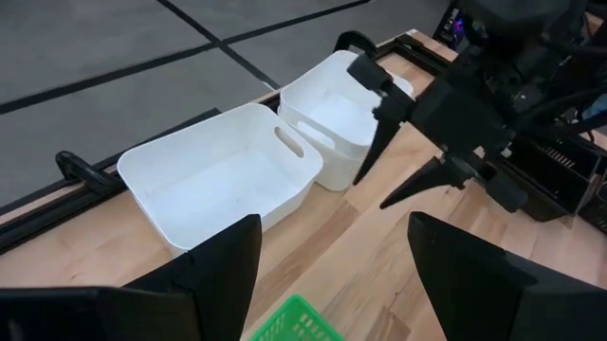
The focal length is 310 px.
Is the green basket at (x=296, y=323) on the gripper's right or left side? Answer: The green basket at (x=296, y=323) lies to the gripper's left.
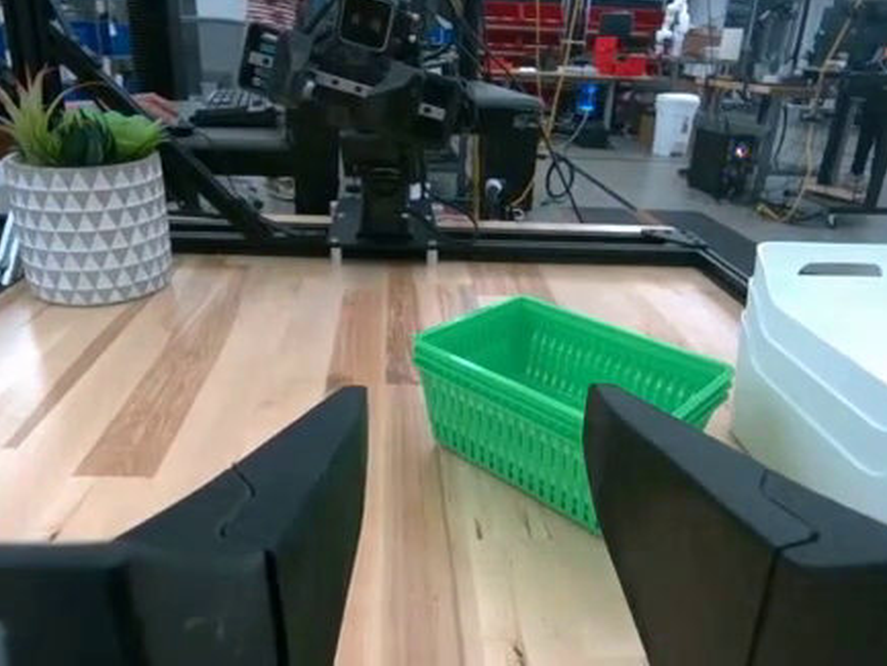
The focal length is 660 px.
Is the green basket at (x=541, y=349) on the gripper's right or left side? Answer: The green basket at (x=541, y=349) lies to the gripper's right.
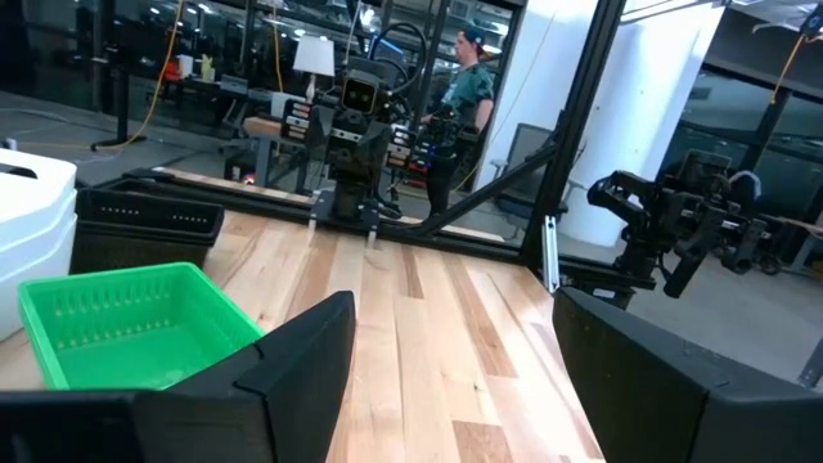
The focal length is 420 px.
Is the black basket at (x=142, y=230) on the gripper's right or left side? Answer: The black basket at (x=142, y=230) lies to the gripper's left.
